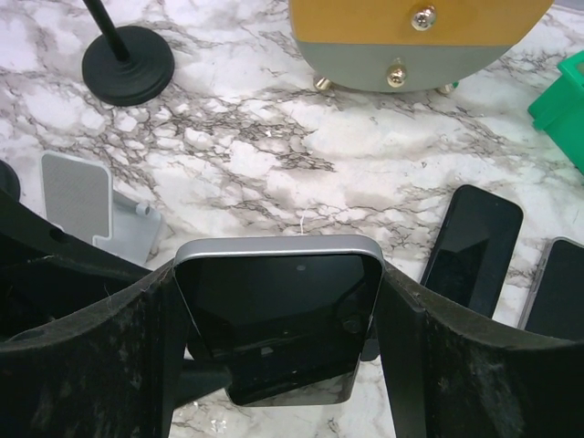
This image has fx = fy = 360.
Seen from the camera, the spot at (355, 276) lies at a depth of 0.134 metres.
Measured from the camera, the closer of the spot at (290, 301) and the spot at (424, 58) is the spot at (290, 301).
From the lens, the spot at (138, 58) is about 0.436 metres away.
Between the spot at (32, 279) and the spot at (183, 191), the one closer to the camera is the spot at (32, 279).
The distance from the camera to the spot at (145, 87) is 0.429 metres.
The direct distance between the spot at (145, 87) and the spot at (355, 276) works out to 0.402 metres.
